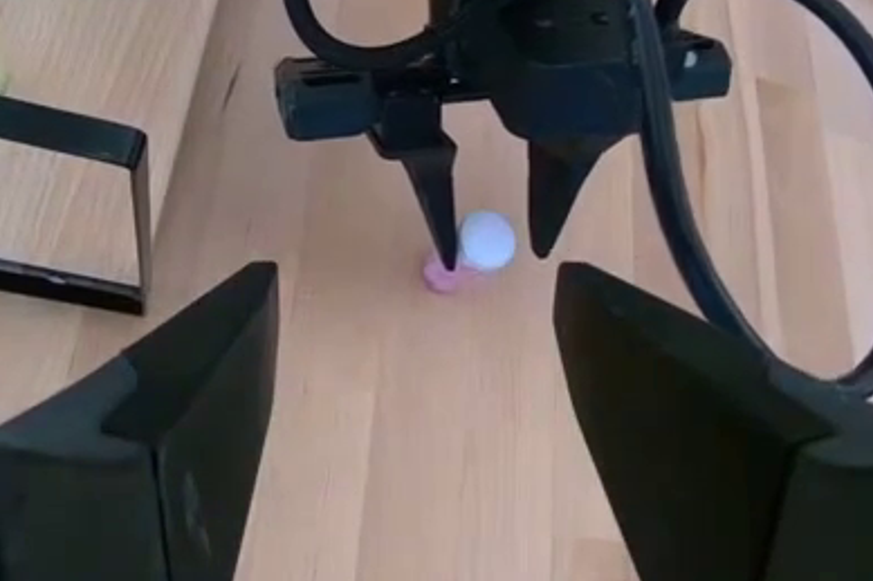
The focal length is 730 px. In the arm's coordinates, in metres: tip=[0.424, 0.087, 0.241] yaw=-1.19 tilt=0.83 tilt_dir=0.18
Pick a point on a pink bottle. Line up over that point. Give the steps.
Pink bottle: pixel (470, 250)
Where the gripper would land: (263, 456)
Error right in the image ~ 0.081 m
Error up in the image ~ 0.082 m
Image right, in the arm's axes = (cos(yaw), sin(yaw)) = (cos(-1.19), sin(-1.19)) = (0.372, -0.928)
Image up, in the arm's axes = (-sin(yaw), cos(yaw)) = (0.928, 0.372)
Move = error right * image right + error up * image up = 0.081 * (0.372, -0.928) + 0.082 * (0.928, 0.372) = (0.106, -0.045) m
Goal = tip + move = (0.424, 0.087) + (0.106, -0.045) = (0.530, 0.042) m
Distance to move = sqrt(0.106**2 + (-0.045)**2) = 0.115 m
Lined up already (within 0.02 m)? 0.115 >= 0.02, so no
